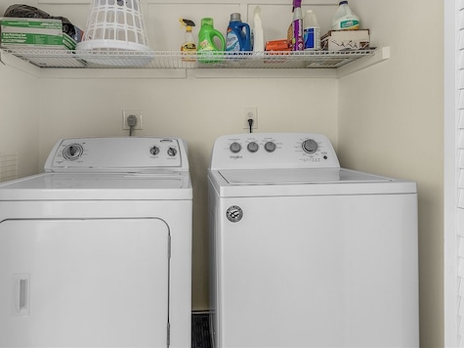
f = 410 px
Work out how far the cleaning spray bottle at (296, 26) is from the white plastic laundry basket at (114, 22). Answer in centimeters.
88
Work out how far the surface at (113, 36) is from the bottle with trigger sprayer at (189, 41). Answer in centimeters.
44
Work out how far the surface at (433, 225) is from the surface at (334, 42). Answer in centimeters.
91
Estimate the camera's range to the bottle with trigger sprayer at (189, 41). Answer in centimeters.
215
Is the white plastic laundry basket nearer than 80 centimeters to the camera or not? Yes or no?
no
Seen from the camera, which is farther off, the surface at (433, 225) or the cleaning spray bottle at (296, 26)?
cleaning spray bottle at (296, 26)
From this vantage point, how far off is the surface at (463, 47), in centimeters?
131
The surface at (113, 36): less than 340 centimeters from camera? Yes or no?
yes
